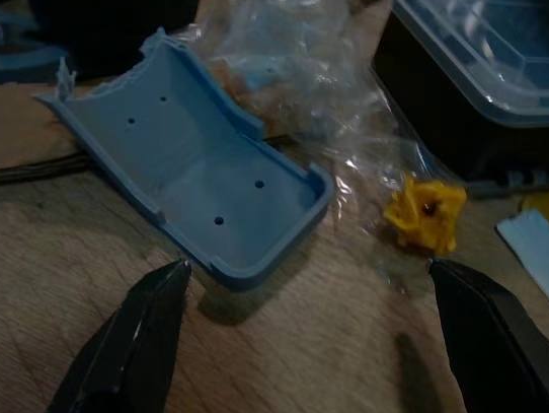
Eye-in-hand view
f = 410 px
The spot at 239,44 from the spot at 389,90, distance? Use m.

0.068 m.

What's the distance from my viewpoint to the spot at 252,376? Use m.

0.104 m.

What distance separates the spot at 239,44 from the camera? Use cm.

15.7 cm.

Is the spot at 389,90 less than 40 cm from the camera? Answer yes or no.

Yes.

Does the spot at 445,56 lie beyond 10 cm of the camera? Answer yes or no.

Yes.

